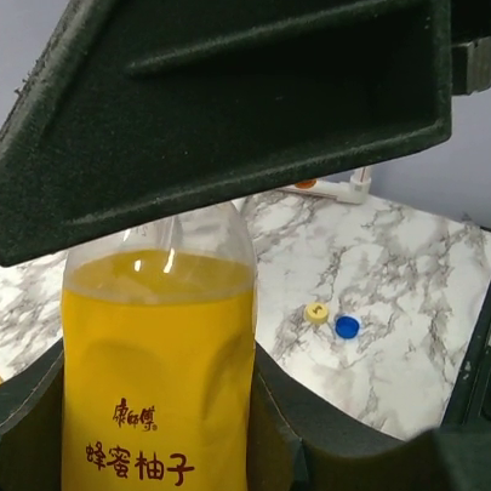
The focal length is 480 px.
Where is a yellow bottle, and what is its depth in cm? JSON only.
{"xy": [158, 295], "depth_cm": 9.2}
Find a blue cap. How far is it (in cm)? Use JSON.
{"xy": [346, 325], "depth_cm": 63.5}
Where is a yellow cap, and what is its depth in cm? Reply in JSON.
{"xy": [317, 310], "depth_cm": 65.5}
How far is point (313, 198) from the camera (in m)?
0.842
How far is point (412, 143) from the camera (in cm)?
8.2
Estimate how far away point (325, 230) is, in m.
0.778
